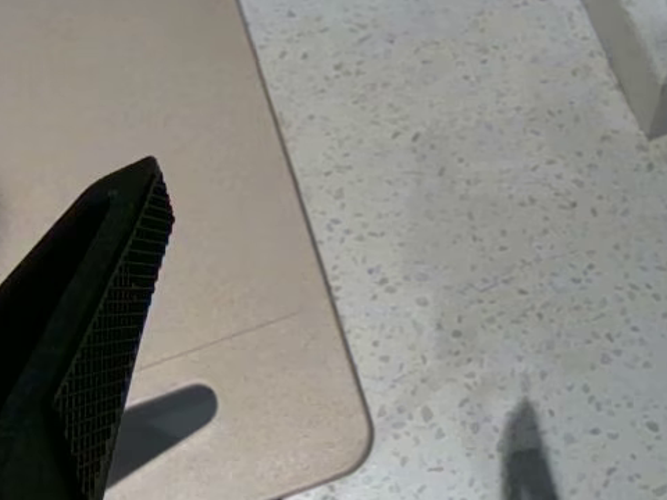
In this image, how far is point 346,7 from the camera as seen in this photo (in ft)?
1.285

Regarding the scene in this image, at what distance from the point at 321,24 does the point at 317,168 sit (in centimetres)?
7.1

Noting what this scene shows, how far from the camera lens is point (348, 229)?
34.9 cm

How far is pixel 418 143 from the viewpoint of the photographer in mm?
358

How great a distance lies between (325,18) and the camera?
0.391m

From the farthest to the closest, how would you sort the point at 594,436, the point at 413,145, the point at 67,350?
the point at 413,145 > the point at 594,436 > the point at 67,350

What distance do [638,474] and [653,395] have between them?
1.10 inches

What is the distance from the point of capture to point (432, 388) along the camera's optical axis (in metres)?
0.319

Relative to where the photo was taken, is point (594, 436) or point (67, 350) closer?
point (67, 350)

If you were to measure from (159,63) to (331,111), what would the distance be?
8.0cm

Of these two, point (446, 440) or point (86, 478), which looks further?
point (446, 440)

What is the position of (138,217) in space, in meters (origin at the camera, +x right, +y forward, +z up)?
(-0.024, 0.112, 0.004)

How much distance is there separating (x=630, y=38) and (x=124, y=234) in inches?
10.63

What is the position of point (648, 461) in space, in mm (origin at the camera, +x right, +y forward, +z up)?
(107, 298, -72)

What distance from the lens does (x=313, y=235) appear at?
0.350 m

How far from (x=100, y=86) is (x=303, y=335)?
5.76 inches

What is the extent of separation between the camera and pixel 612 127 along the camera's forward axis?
348mm

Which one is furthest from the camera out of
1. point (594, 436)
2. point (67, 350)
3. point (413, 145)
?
point (413, 145)

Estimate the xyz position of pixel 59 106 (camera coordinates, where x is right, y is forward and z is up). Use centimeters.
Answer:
(-11.5, 39.1, 6.1)

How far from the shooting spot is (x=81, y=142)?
0.382 m

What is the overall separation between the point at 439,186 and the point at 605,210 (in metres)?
0.065

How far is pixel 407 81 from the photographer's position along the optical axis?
1.219 feet

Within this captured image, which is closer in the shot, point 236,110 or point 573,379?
point 573,379
